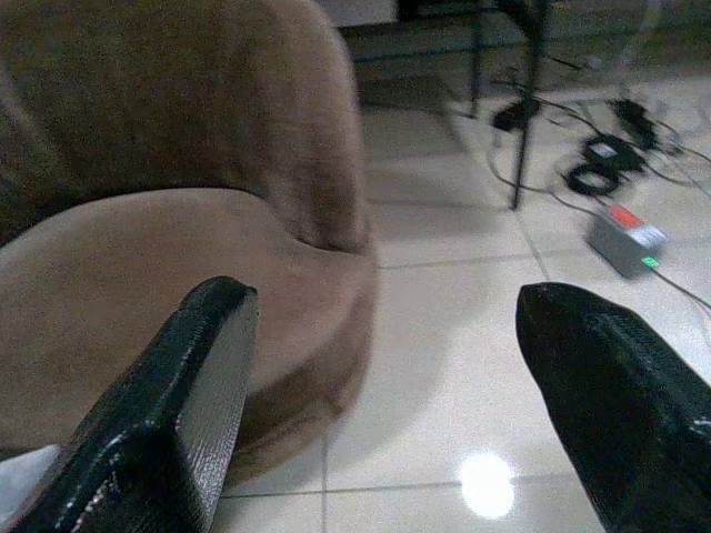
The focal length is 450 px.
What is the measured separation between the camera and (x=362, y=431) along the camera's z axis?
0.870 m

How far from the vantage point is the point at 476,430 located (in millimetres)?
843

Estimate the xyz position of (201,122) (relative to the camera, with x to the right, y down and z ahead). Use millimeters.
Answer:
(-277, -251, 817)

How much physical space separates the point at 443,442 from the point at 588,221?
2.365 feet

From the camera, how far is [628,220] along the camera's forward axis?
1018 mm

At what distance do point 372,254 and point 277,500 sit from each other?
1.551ft

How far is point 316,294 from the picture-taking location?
2.169 feet

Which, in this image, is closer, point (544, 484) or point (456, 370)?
point (544, 484)

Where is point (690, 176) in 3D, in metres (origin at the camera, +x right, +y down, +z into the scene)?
(0.937, -0.238, 1.258)

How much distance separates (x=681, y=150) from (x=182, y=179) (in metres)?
1.395

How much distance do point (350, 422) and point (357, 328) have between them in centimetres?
26.8

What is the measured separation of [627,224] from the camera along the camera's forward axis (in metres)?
1.007

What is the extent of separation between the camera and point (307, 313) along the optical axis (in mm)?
642

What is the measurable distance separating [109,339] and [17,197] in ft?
1.411

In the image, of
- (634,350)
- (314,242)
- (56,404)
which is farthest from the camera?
(314,242)

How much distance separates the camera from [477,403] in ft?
2.877

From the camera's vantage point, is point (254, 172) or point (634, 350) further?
point (254, 172)

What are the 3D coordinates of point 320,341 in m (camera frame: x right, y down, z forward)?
(-0.049, 0.114, 0.641)

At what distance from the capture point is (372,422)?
87.9 cm

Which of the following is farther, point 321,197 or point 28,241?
point 28,241

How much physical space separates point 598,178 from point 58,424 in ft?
4.434

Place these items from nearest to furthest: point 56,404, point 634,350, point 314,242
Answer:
point 634,350 → point 56,404 → point 314,242

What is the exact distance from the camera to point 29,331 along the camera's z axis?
2.147 feet
